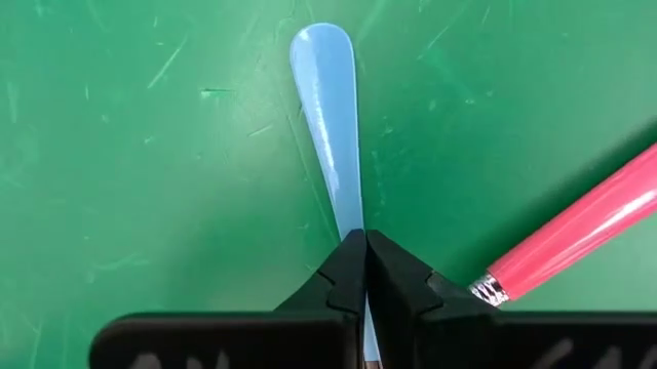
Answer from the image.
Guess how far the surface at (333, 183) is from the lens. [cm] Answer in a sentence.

From the lens, the surface at (333, 183) is about 9.8 cm away.

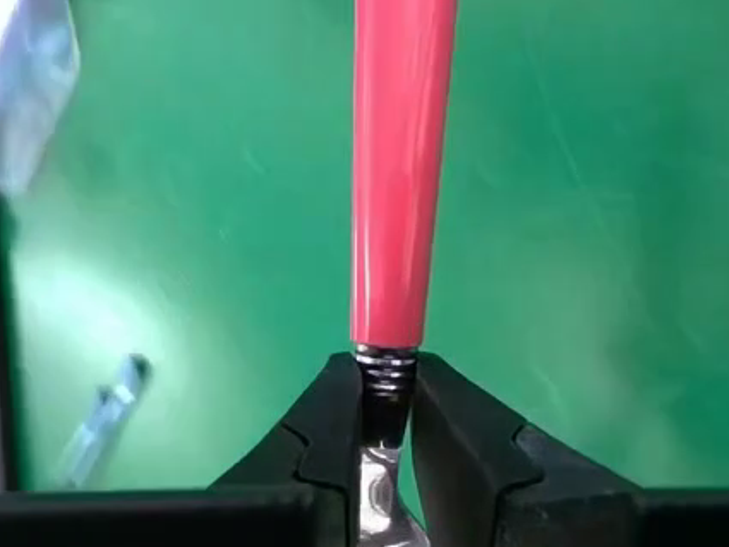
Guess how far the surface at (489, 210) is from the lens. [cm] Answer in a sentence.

From the lens, the surface at (489, 210) is about 18.7 cm away.

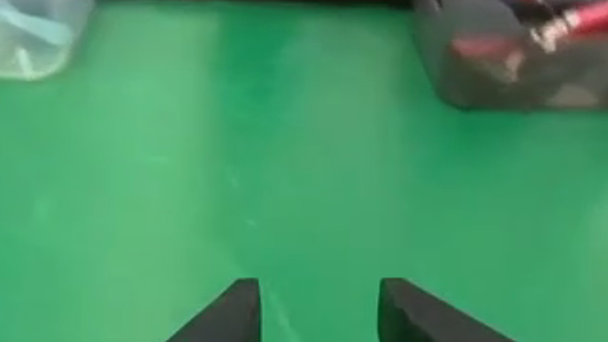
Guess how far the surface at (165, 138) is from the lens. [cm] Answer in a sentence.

From the lens, the surface at (165, 138) is about 37.5 cm away.

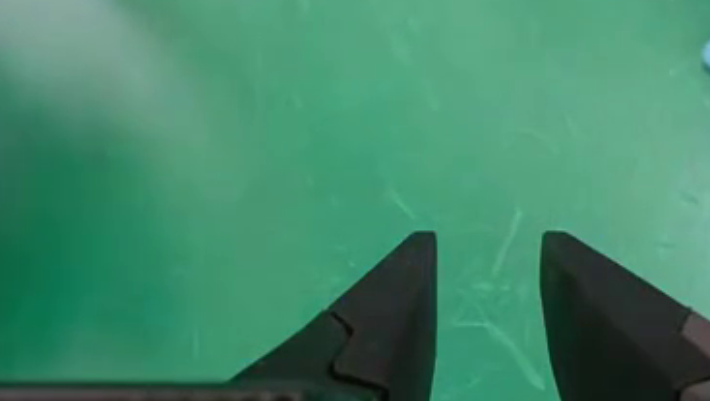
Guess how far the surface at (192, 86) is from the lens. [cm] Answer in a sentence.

From the lens, the surface at (192, 86) is about 39.8 cm away.

